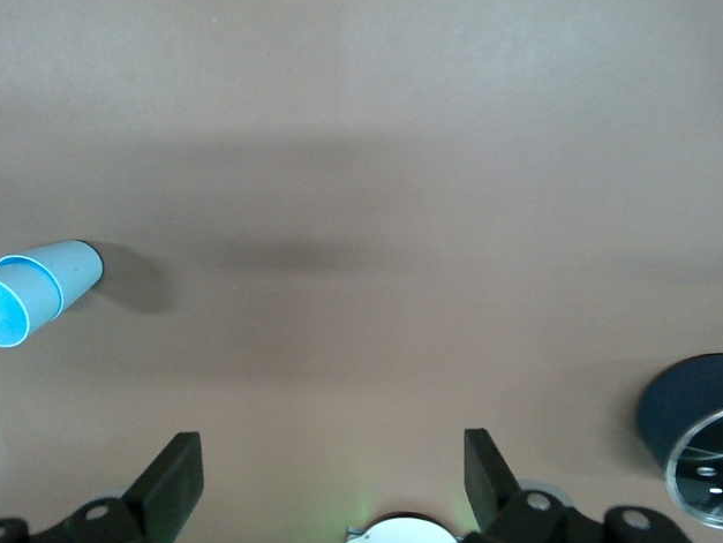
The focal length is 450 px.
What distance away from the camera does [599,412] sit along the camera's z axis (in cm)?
53.1

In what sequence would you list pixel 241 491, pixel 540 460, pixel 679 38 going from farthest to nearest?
pixel 241 491, pixel 540 460, pixel 679 38

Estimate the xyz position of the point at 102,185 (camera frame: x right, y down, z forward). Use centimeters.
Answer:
(-28.5, -9.5, 48.9)

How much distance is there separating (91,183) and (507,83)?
44.7 centimetres

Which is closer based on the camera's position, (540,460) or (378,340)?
(378,340)

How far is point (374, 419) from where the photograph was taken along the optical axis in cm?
56.9

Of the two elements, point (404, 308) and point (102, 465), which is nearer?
point (404, 308)

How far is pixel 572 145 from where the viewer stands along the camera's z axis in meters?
0.424

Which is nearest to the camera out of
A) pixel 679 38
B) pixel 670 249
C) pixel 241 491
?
pixel 679 38

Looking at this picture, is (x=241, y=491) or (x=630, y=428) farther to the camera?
(x=241, y=491)

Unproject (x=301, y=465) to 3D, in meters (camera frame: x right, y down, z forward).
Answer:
(-0.082, 0.267, 0.611)

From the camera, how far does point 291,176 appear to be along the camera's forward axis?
46.5 centimetres

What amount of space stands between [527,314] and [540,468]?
22.7 centimetres

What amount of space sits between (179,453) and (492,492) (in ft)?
0.295

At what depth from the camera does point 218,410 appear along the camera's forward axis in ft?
1.939

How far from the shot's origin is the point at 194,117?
17.79 inches

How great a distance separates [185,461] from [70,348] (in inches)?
21.76

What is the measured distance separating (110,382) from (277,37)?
482mm

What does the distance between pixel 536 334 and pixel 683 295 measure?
0.508 feet

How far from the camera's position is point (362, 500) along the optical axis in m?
0.624

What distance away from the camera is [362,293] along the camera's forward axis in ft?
1.659

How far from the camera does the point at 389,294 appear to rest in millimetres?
503

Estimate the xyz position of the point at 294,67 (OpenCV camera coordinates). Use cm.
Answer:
(-6.4, -19.5, 42.5)
